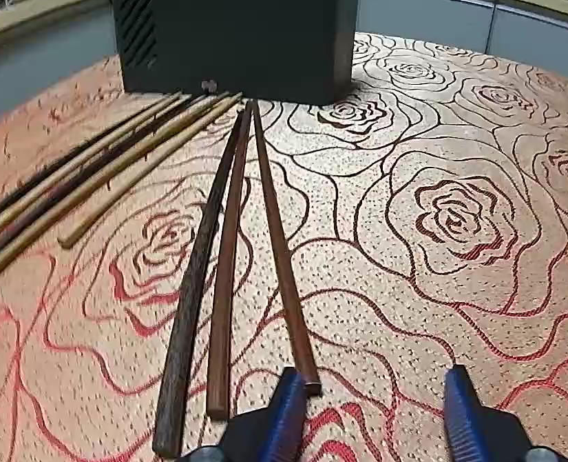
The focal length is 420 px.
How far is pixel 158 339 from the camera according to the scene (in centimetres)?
14.7

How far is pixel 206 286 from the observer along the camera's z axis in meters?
0.168

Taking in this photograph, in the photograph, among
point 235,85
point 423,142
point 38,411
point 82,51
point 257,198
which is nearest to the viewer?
point 38,411

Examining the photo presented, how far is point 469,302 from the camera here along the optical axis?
0.153 metres

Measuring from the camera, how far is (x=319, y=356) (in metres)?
0.138

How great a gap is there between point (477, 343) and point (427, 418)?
38 mm

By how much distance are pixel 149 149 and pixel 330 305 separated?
17.6 centimetres

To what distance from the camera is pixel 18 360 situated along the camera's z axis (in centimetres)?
14.0

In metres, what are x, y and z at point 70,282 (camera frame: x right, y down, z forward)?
(-0.098, 0.020, 0.174)

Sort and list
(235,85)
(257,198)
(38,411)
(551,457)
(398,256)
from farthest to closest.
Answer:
(235,85), (257,198), (398,256), (38,411), (551,457)

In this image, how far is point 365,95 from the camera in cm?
33.7

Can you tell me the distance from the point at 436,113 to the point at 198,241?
0.221m

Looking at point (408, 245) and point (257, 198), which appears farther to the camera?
point (257, 198)

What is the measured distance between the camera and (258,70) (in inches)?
12.54

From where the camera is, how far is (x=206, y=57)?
12.88 inches

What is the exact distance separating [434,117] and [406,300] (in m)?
0.199

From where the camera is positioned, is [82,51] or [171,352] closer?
[171,352]

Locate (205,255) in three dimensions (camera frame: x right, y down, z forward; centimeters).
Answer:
(-3.4, 1.0, 17.9)

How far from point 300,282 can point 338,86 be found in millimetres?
210

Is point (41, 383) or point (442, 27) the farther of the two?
point (442, 27)

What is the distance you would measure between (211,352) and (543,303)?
0.435ft

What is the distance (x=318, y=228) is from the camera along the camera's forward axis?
194 mm

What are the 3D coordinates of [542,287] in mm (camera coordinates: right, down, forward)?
(110, 23, 157)
